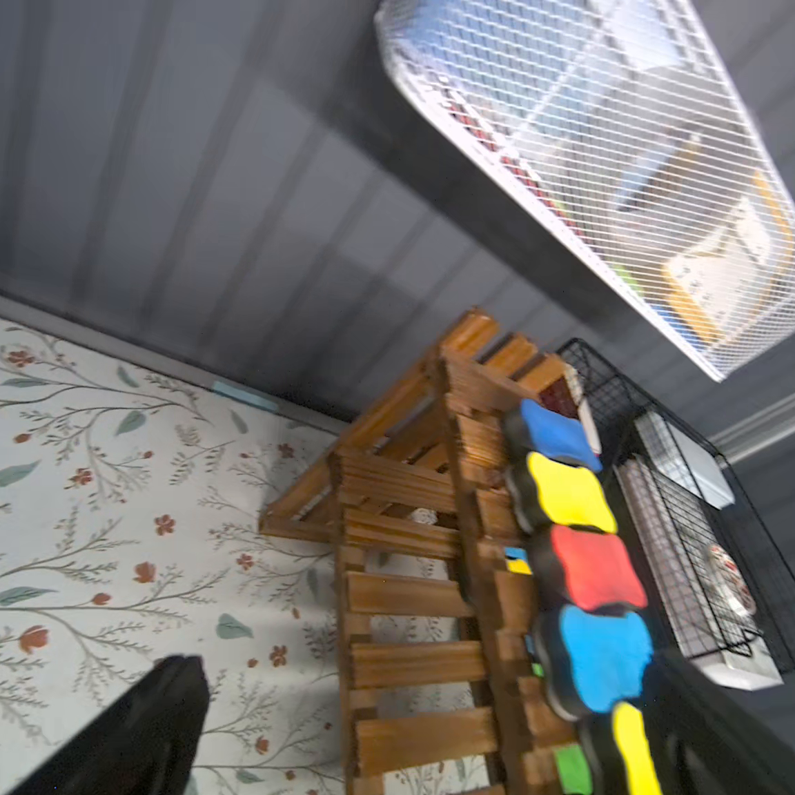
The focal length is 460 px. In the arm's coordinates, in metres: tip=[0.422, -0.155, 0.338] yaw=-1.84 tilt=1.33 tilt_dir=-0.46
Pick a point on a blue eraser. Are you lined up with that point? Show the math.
Blue eraser: at (602, 660)
Where the gripper would land if lowered vertically: below the picture
Offset right in the picture ≈ 0.124 m
Offset up in the picture ≈ 0.038 m
Picture right, in the arm's axes = (cos(yaw), sin(yaw)) = (cos(-1.84), sin(-1.84)) = (-0.266, -0.964)
Picture up, in the arm's axes = (-sin(yaw), cos(yaw)) = (0.964, -0.266)
Move = offset right * picture right + offset up * picture up = 0.124 * (-0.266, -0.964) + 0.038 * (0.964, -0.266) = (0.004, -0.130) m
New position = tip + move = (0.422, -0.155) + (0.004, -0.130) = (0.426, -0.285) m
Distance to move = sqrt(0.004^2 + (-0.130)^2) = 0.130 m
Lined up (within 0.02 m)? 0.130 >= 0.02, so no
